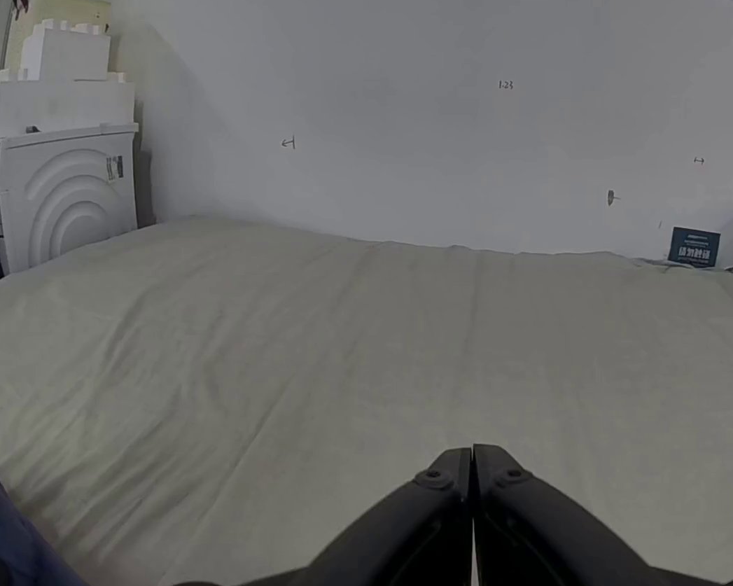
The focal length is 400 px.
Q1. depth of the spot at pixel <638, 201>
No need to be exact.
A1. Approximately 92 centimetres

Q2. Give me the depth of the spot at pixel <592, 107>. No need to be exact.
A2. Approximately 88 centimetres

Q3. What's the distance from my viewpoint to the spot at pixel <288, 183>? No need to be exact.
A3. Approximately 123 centimetres

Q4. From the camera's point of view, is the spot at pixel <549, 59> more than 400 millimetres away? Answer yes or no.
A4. Yes

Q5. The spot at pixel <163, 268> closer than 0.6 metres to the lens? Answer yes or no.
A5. No

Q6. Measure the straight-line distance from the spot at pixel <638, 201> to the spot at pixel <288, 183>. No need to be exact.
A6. Approximately 106 centimetres

